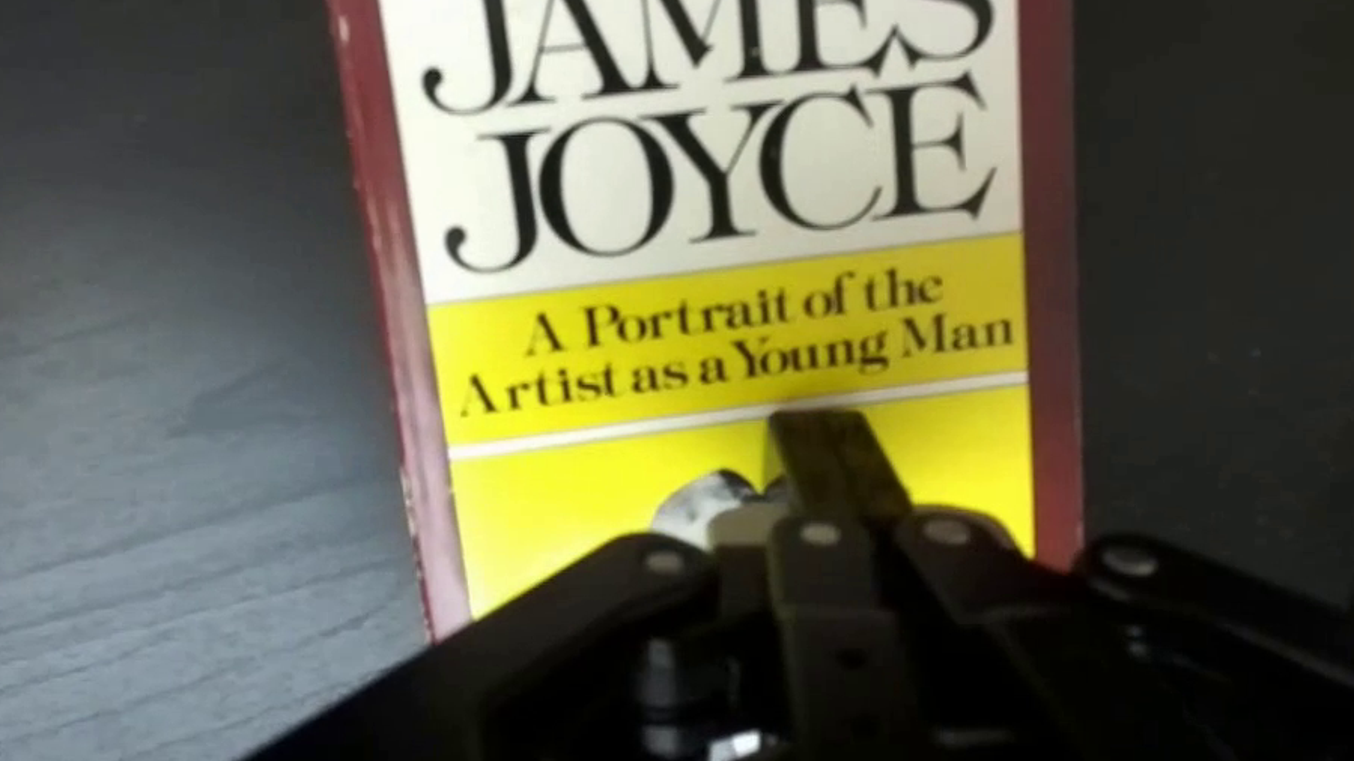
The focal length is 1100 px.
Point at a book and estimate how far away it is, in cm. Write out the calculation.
Pixel: (701, 38)
Edges: (371, 246), (1072, 164)
Apparent size = √((1072 − 371)² + (246 − 164)²) = 706 px
Real size ≈ 10.5 cm
Distance from the camera = focal length × real size ÷ apparent size = 1100 × 10.5 ÷ 706 = 16.4 cm
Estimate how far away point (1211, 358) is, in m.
0.189
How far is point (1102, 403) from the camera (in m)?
0.189
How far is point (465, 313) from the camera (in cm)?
16.3
